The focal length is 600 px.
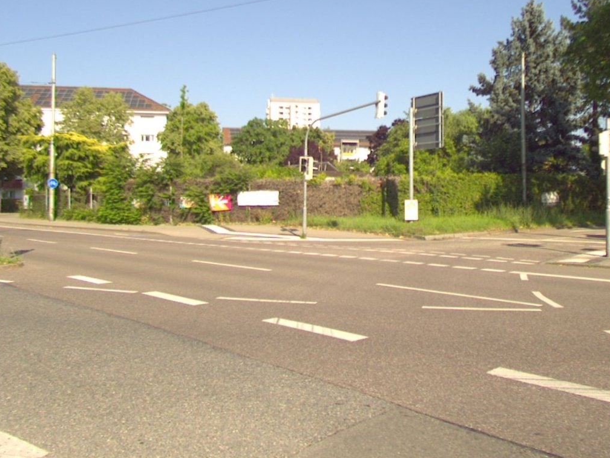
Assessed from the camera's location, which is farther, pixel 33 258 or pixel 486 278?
pixel 33 258

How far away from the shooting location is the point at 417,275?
11.5 m

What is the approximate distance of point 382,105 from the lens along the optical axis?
838 inches

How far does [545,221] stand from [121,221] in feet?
75.6

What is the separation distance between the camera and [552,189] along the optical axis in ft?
117

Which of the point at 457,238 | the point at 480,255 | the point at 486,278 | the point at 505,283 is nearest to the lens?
the point at 505,283

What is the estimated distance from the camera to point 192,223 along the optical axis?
32953 millimetres

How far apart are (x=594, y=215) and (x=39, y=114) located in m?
64.5

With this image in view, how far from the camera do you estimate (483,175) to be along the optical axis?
35020mm

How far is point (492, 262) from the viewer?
47.9 ft

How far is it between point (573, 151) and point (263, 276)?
34246mm

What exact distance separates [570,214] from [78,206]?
3004cm

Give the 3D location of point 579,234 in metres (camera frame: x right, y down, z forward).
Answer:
(11.79, 0.21, 25.32)

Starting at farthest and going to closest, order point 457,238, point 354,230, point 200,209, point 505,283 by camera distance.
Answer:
point 200,209
point 354,230
point 457,238
point 505,283

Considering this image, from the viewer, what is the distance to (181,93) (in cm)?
5938

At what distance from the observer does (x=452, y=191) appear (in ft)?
103

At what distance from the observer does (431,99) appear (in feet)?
85.0

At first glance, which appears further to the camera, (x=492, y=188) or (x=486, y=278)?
(x=492, y=188)

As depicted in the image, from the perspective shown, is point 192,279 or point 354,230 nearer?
point 192,279

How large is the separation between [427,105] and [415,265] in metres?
13.9

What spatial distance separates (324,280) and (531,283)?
3628mm

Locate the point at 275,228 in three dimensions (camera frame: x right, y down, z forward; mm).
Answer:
(-1416, -21, 30212)

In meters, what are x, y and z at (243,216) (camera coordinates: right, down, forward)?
(-3.13, -0.66, 31.61)
